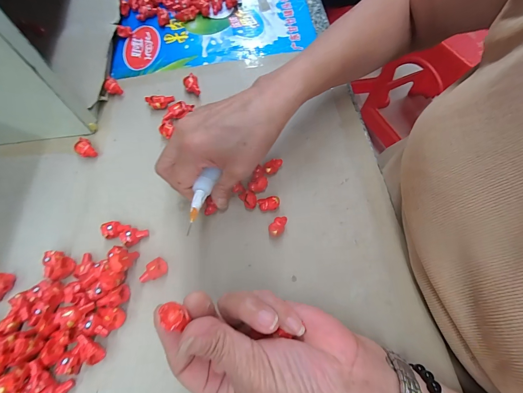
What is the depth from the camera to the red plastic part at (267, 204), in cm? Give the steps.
Edges: (258, 206), (280, 200)
Physical size across the line of sight ≈ 2.2 cm
Apparent size = √((280 − 258)² + (206 − 200)²) = 23 px
Focal length ≈ 270 px
Depth = focal length × physical size / apparent size = 270 × 2.2 / 23 = 25.8 cm
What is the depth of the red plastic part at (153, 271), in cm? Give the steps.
Edges: (139, 280), (166, 262)
Physical size across the line of sight ≈ 3.0 cm
Apparent size = √((166 − 139)² + (280 − 262)²) = 32 px
Depth = focal length × physical size / apparent size = 270 × 3.0 / 32 = 25.3 cm
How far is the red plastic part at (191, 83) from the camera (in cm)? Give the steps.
Edges: (191, 73), (196, 96)
Physical size across the line of sight ≈ 3.1 cm
Apparent size = √((196 − 191)² + (96 − 73)²) = 24 px
Depth = focal length × physical size / apparent size = 270 × 3.1 / 24 = 34.9 cm
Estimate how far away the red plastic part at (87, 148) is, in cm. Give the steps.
Edges: (74, 149), (96, 149)
Physical size across the line of sight ≈ 2.6 cm
Apparent size = 96 − 74 = 22 px
Depth = focal length × physical size / apparent size = 270 × 2.6 / 22 = 31.9 cm
